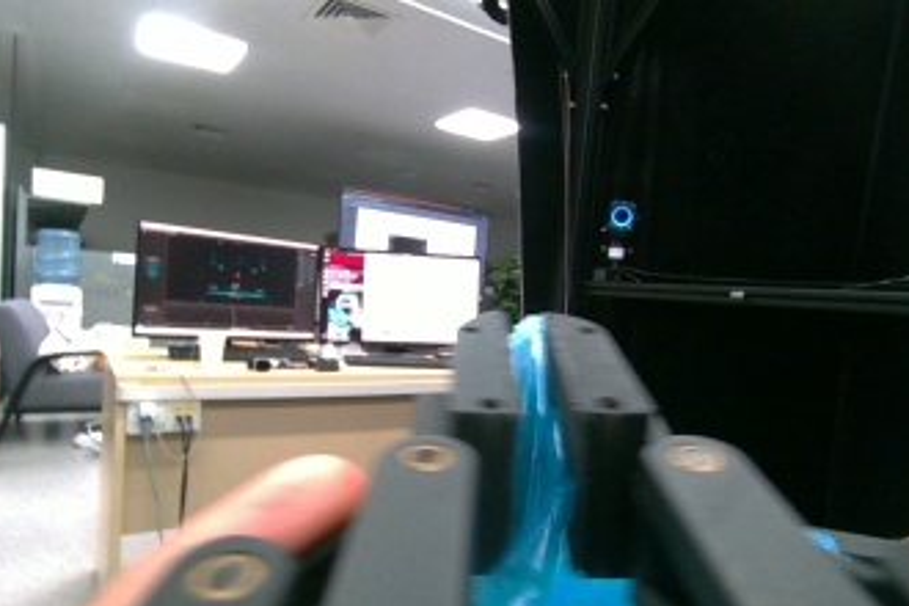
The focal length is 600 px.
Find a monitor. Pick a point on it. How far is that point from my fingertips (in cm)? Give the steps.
Where the fingertips would meet: pixel (521, 370), depth ≈ 11.4 cm
Monitor: pixel (224, 282), depth ≈ 201.3 cm
Ahead = object depth - fingertip depth = 201.3 - 11.4 = 189.9 cm
Right of the fingertips ≈ -84.1 cm
Down from the fingertips ≈ -17.2 cm
Total distance = sqrt(ahead^2 + right^2 + down^2) = sqrt(189.9^2 + (-84.1)^2 + (-17.2)^2) = 208.4 cm
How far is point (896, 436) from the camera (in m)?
1.14
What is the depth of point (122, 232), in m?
4.65
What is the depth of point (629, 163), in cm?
163.8
